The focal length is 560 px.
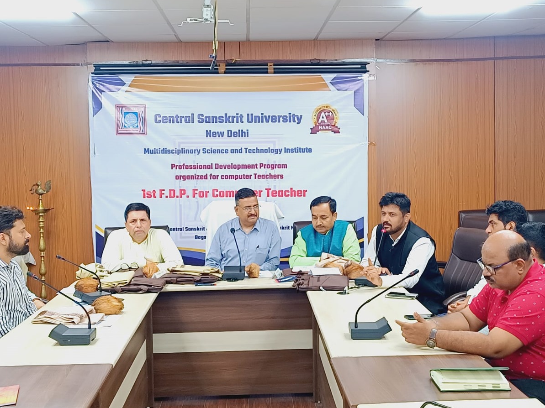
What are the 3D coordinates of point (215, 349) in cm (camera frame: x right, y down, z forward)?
(-37, 94, 361)

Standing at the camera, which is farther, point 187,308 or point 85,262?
point 85,262

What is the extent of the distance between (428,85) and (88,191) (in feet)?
11.7

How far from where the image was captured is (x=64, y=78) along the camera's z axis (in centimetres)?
549

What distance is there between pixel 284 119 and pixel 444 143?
1.62 m

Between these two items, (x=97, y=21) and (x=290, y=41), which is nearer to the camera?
(x=97, y=21)

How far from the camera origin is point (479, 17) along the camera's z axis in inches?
185

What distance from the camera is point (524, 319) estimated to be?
2128 millimetres

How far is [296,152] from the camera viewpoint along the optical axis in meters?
5.55

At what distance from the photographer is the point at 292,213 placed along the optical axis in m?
5.57

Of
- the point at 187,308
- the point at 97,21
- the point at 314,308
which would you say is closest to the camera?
the point at 314,308

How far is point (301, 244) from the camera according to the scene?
4.42 meters

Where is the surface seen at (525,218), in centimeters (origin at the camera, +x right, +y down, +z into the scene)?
(158, 9, 348)

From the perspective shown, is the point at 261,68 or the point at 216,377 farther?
the point at 261,68

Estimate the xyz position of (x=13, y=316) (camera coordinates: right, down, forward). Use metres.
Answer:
(-1.42, 0.62, 3.05)

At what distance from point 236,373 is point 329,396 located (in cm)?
88

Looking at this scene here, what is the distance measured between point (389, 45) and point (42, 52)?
11.3 ft

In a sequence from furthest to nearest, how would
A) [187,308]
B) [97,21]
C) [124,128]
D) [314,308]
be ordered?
1. [124,128]
2. [97,21]
3. [187,308]
4. [314,308]

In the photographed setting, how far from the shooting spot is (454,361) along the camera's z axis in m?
2.11

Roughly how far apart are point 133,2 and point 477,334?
324cm

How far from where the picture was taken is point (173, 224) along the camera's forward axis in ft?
18.1

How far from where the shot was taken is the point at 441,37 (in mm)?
5433

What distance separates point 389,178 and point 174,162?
2160 mm
